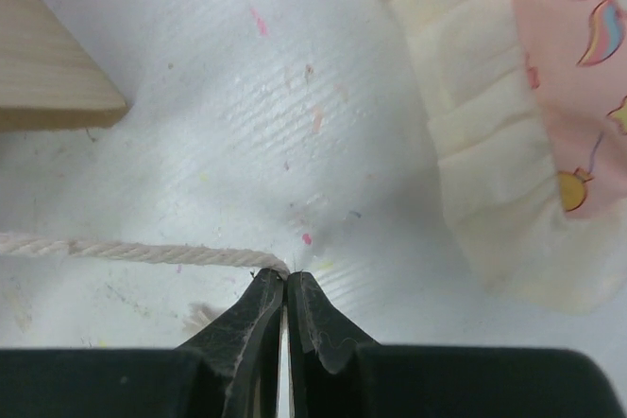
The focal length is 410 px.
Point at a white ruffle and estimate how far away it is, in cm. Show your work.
Position in the image: (552, 260)
Edges: (403, 29), (617, 290)
Apparent size = √((617 - 403)² + (290 - 29)²) = 338 px
True size ≈ 12.1 cm
Distance = focal length × true size / apparent size = 410 × 12.1 / 338 = 14.7 cm
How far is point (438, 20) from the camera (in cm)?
13.7
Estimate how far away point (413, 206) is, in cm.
18.4
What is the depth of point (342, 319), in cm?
9.6
